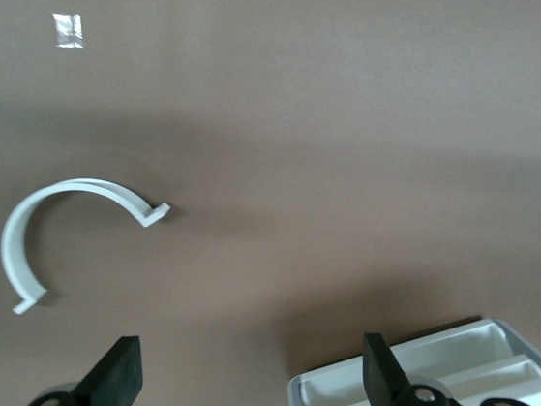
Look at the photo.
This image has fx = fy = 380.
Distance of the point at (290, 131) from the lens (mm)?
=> Looks like 391 mm.
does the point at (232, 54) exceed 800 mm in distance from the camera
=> no
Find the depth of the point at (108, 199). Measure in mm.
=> The camera is 399 mm from the point at (108, 199).
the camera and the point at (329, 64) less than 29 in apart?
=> yes
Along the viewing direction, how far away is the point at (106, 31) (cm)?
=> I'd say 35.4 cm.
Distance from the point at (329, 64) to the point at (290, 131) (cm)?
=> It comes to 7.7 cm.
